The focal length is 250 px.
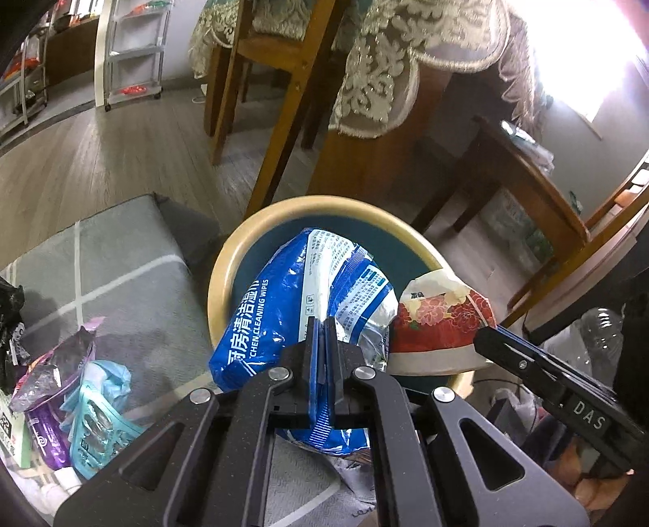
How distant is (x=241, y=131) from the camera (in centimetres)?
84.2

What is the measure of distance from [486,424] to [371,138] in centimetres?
32.3

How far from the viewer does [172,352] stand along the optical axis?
0.525ft

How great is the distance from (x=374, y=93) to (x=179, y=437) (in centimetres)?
34.9

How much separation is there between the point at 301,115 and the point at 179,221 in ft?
0.845

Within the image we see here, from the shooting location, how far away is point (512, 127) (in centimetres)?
36.6

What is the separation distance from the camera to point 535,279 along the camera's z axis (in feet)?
2.130

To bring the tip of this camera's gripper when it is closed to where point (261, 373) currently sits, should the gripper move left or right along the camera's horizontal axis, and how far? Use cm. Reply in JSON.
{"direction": "left", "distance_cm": 2.0}

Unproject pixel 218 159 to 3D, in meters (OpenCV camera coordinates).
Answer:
(-0.312, -0.323, 0.663)

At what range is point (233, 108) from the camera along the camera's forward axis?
1.926 ft

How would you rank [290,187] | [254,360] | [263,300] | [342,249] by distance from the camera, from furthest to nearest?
[290,187]
[342,249]
[263,300]
[254,360]

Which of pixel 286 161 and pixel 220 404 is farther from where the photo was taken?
pixel 286 161

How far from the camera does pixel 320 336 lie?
0.109 metres

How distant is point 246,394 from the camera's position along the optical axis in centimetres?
6.6

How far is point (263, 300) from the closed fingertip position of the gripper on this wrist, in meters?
0.035

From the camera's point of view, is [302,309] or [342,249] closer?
[302,309]

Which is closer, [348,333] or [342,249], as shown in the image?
[348,333]

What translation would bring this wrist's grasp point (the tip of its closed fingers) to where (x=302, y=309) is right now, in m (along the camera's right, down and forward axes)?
(-0.010, -0.013, -0.003)

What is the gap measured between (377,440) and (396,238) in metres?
0.264

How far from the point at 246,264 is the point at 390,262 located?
0.178m

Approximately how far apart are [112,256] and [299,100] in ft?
1.128

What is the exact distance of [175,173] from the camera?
0.605 metres

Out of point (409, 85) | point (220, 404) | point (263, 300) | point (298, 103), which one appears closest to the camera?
point (220, 404)

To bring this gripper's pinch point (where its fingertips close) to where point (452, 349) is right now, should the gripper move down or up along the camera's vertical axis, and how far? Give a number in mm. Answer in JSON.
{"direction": "down", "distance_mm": 20}

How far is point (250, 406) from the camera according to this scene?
0.061m

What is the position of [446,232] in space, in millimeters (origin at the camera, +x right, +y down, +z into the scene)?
(456, -122, 830)

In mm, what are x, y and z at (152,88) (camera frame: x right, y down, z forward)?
(-930, -975, 862)
